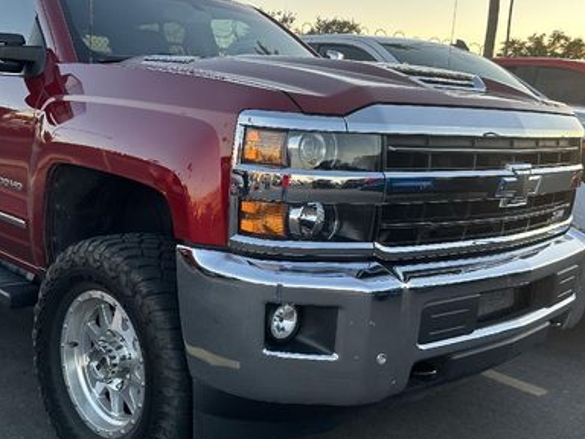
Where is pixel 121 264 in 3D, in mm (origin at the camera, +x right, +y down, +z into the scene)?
(-622, 163, 2720)

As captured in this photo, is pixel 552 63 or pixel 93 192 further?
pixel 552 63

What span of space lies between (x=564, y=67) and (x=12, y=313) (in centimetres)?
535

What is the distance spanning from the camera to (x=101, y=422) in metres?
3.05

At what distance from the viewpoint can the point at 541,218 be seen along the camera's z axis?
3291 mm

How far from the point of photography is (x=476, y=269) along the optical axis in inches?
110

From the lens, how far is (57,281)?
303cm

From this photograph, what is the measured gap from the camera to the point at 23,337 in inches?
181

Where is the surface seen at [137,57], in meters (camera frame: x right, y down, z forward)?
(-0.70, -0.74, 3.41)

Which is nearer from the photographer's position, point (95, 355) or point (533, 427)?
point (95, 355)

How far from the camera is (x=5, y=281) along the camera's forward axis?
3724 mm

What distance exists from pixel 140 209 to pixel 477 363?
1533 millimetres

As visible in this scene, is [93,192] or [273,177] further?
[93,192]

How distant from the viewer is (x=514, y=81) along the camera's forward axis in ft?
18.4

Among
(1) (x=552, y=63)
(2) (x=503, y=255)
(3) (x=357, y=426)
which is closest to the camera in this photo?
(2) (x=503, y=255)

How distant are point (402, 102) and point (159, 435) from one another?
144cm

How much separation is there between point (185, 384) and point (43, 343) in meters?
0.89

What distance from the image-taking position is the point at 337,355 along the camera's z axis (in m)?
2.37

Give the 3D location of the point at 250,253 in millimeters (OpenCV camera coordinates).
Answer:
(-135, 109, 2421)

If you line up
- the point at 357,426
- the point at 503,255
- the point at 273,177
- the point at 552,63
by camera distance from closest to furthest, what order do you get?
the point at 273,177 < the point at 503,255 < the point at 357,426 < the point at 552,63

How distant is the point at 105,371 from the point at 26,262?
927mm

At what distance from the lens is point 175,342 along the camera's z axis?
258 centimetres

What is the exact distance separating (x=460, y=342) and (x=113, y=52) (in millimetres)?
2006
